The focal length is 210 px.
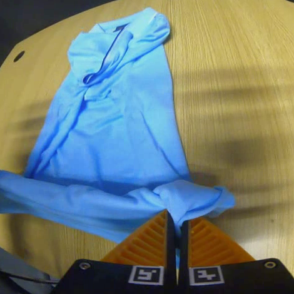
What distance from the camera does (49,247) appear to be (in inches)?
8.88

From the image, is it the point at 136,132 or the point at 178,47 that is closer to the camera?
the point at 136,132

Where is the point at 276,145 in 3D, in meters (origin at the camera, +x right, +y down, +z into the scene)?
(0.137, 0.001, 0.182)

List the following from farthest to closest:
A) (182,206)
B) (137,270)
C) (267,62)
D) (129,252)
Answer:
1. (267,62)
2. (182,206)
3. (129,252)
4. (137,270)

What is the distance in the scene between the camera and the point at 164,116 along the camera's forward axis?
233 mm

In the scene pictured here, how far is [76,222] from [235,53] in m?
0.322

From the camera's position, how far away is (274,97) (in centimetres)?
19.9

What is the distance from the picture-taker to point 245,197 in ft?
0.582

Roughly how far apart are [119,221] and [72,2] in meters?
0.664

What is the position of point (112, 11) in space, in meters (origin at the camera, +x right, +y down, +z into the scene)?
(-0.109, -0.408, 0.422)

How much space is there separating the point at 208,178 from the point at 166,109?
104 millimetres

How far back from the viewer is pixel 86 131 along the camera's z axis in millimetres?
264

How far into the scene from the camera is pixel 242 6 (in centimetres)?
28.0

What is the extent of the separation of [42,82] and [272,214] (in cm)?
47.4

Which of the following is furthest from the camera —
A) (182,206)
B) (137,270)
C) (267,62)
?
(267,62)

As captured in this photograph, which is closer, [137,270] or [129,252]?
[137,270]

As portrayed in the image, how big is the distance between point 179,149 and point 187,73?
12.4 cm

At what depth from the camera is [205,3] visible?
0.314 meters

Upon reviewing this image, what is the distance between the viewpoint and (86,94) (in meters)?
0.276

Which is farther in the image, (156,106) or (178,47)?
(178,47)

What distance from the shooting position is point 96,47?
12.07 inches

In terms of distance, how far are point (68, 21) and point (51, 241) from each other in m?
0.664

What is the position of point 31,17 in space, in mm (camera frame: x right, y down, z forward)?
(-425, -476, 467)
